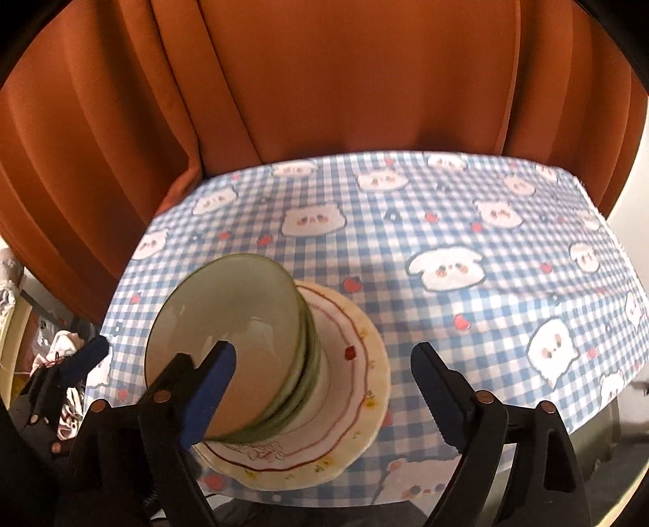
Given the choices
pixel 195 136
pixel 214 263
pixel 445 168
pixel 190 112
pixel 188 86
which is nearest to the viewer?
pixel 214 263

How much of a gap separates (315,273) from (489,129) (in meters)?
0.533

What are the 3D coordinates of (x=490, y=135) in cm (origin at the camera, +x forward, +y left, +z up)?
(42.3, -40.0, 34.0)

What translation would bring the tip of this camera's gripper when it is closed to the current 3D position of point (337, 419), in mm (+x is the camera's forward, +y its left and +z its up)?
(46, -10, -75)

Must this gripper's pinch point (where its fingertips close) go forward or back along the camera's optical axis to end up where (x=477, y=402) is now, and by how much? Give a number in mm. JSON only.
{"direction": "back", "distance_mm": 65}

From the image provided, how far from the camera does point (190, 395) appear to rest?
0.068 metres

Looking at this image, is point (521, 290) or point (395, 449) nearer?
point (395, 449)

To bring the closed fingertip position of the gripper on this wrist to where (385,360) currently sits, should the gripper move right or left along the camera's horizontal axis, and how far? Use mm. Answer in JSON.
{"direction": "right", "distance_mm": 54}

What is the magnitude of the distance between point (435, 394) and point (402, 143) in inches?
21.64

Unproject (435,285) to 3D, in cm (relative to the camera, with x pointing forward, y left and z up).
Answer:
(29.2, -14.1, -1.0)

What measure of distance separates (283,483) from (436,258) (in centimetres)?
31.6

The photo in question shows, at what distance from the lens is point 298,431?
17.5 cm

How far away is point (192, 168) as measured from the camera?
451 millimetres

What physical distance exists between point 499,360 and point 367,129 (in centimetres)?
48.5

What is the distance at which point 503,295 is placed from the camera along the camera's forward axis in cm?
26.6

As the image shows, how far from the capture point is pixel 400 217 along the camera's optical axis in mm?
373

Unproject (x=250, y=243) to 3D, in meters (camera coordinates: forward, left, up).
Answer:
(0.374, 0.112, 0.054)

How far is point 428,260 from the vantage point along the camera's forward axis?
31.8cm

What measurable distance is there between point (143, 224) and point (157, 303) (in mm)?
351

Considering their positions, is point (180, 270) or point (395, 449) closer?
point (395, 449)

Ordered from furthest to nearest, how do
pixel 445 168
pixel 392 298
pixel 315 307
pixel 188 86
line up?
pixel 445 168 → pixel 188 86 → pixel 392 298 → pixel 315 307

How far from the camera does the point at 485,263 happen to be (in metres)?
0.303

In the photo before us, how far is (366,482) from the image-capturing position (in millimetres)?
174

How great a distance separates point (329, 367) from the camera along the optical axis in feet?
0.672

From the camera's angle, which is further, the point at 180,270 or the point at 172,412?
the point at 180,270

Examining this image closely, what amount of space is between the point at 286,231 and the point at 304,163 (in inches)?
8.78

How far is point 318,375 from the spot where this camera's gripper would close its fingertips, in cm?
3.6
